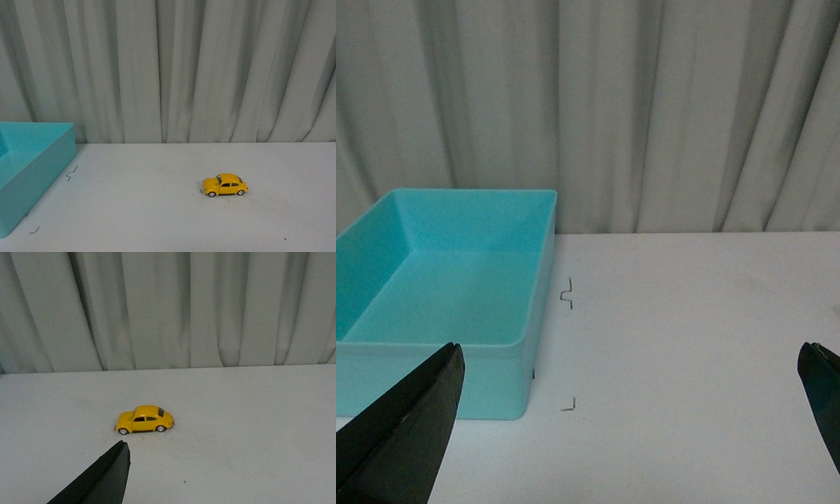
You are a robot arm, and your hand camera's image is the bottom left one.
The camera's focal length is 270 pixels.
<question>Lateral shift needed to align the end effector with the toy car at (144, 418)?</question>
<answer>11.1 cm to the left</answer>
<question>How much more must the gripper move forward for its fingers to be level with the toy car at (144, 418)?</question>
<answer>29.4 cm</answer>
